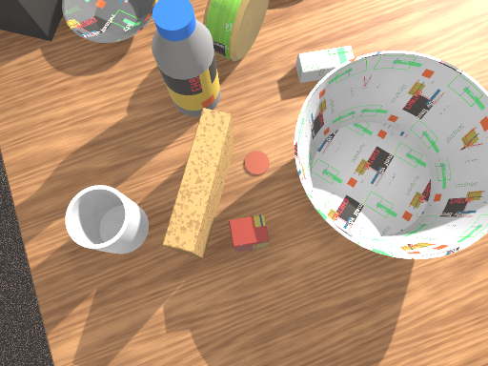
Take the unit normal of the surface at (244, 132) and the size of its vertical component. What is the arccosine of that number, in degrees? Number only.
0

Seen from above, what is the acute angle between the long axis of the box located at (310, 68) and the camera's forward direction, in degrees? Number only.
84

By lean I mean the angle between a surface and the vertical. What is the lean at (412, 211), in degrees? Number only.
90

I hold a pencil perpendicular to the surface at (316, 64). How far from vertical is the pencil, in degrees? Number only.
2

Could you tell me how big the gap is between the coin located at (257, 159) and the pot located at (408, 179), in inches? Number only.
1.5

